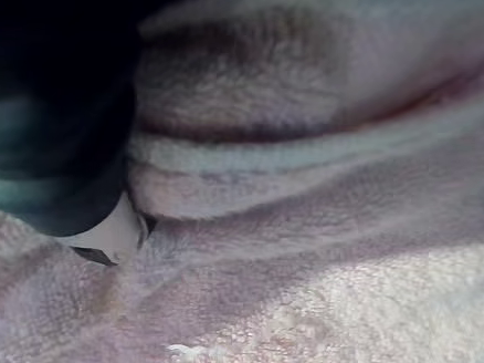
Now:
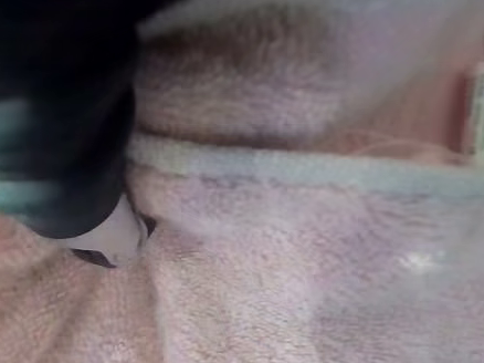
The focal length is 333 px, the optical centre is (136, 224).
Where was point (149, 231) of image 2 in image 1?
moved
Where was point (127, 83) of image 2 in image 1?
on the gripper
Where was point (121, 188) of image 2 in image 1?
on the gripper
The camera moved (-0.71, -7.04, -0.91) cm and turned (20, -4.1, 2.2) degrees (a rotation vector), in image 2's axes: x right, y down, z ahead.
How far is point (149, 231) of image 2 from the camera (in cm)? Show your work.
In image 1: it moved, so can't triangulate
Estimated depth ≈ 10.0 cm
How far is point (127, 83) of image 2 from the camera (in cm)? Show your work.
In image 1: it moves with the camera, so can't triangulate
Estimated depth ≈ 6.9 cm
